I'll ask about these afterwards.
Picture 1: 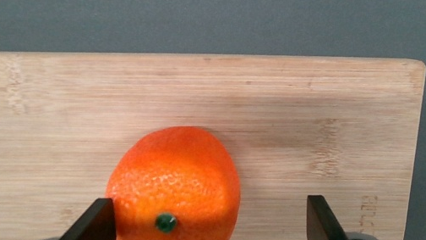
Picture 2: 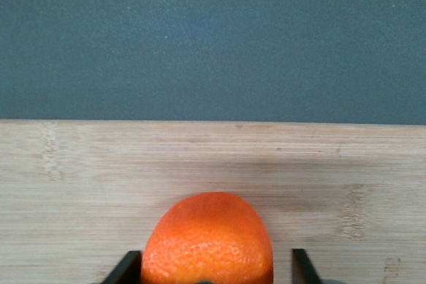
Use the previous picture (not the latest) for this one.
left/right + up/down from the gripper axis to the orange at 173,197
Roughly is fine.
Before approaching the orange at 173,197, the arm must first move 0.02 m left and 0.02 m up.
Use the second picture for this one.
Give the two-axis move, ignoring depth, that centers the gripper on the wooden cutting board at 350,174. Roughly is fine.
Aligning the claw with the wooden cutting board at 350,174 in the tool frame takes 0.08 m right and 0.05 m up.
